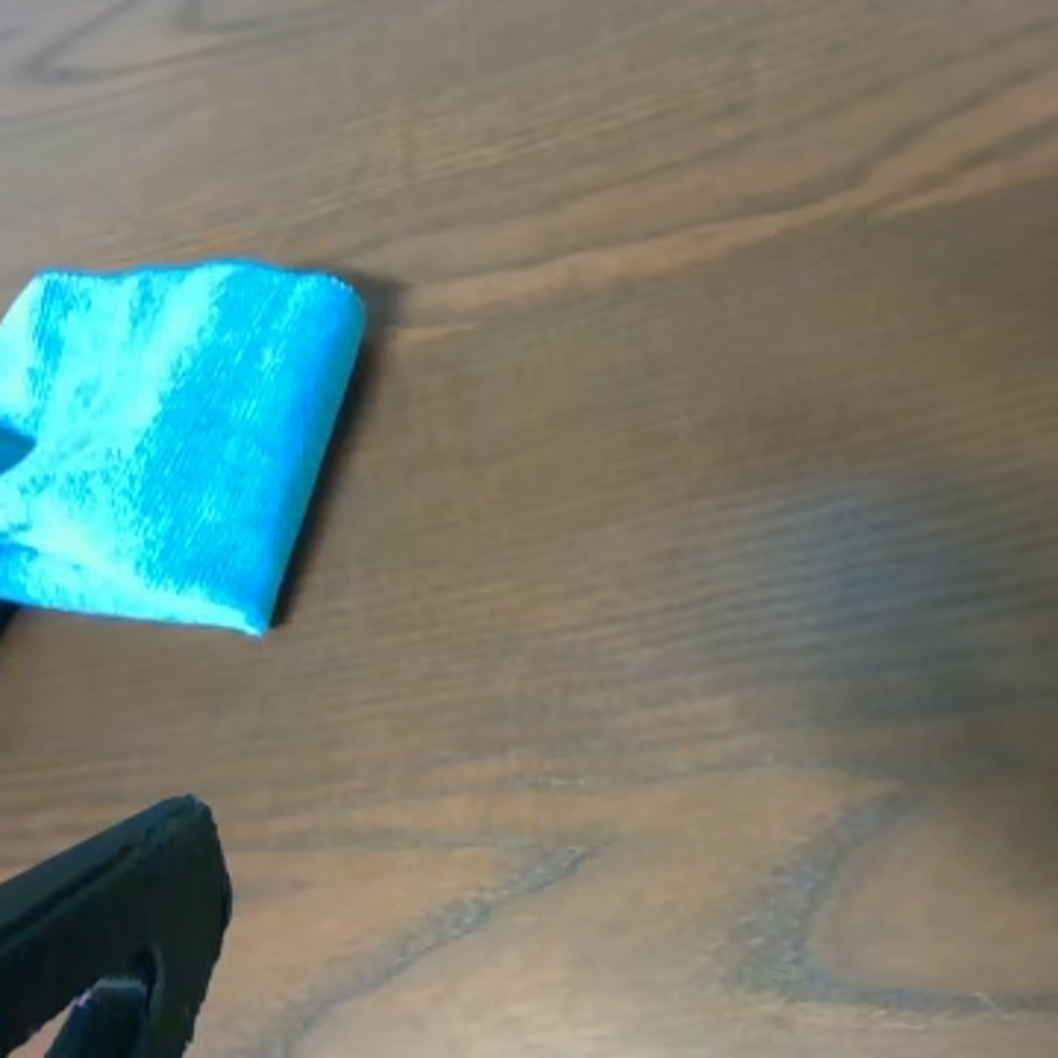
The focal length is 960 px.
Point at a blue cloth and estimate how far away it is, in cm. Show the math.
Position in the image: (133, 412)
Opposite edges: (58, 607), (170, 269)
Apparent span = √((170 − 58)² + (607 − 269)²) = 356 px
Real span ≈ 11.8 cm
Distance = focal length × real span / apparent span = 960 × 11.8 / 356 = 31.8 cm
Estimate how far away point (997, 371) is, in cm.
27.4
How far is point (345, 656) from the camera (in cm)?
29.0
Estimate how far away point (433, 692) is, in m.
0.278
